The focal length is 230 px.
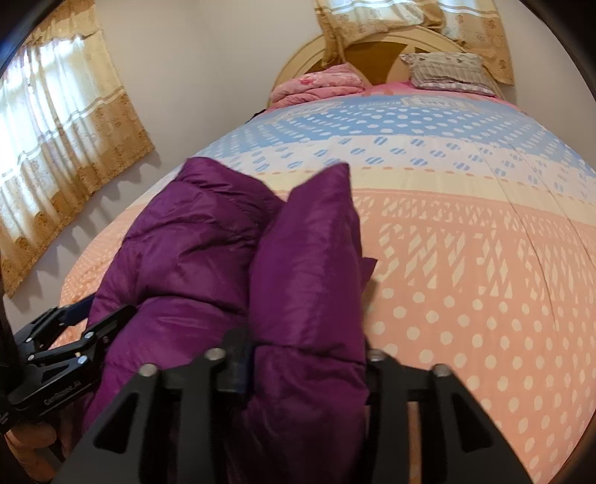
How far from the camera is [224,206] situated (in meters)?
0.134

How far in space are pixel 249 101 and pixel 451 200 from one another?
213.4cm

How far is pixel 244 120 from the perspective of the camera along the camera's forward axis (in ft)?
6.315

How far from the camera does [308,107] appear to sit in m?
0.895

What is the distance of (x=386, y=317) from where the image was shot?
14.0 centimetres

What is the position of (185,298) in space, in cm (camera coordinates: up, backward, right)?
(-2.3, -10.9, -5.5)

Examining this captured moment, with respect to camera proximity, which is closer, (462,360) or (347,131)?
(462,360)

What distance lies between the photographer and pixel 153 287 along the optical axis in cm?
11.3

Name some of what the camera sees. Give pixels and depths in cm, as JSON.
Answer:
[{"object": "jacket", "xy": [309, 261], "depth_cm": 7.8}]

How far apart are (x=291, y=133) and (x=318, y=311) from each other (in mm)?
628

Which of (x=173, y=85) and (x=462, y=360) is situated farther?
(x=173, y=85)

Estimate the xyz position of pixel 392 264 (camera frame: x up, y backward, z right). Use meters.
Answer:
(-0.008, -0.171, 0.082)

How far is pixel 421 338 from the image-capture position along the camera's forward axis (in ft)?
0.394

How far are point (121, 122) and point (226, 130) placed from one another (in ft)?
3.593

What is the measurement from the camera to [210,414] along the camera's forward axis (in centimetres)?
4.7

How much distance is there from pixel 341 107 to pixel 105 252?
2.999ft

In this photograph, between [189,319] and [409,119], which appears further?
[409,119]

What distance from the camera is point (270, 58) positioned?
136.0cm
